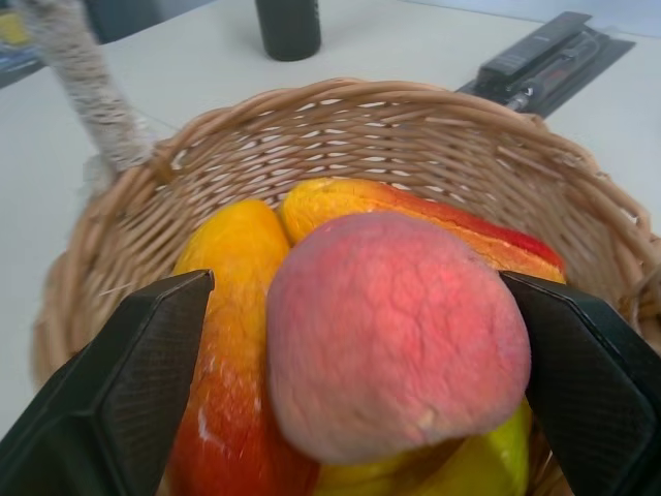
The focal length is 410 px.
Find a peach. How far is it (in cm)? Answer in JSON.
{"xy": [398, 346], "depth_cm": 7.3}
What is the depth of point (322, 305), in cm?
8.5
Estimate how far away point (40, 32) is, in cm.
12.6
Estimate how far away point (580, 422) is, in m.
0.068
